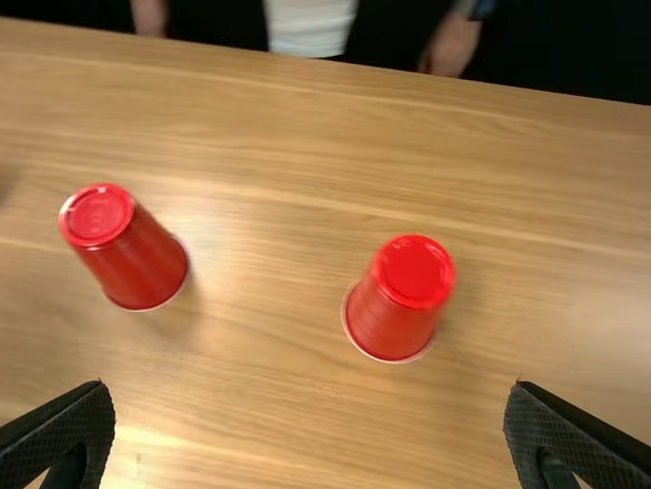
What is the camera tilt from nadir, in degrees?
27 degrees
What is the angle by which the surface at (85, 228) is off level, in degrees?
1 degree
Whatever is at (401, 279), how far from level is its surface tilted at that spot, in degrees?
1 degree
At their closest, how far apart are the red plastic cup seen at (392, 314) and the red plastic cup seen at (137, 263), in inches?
6.5 in
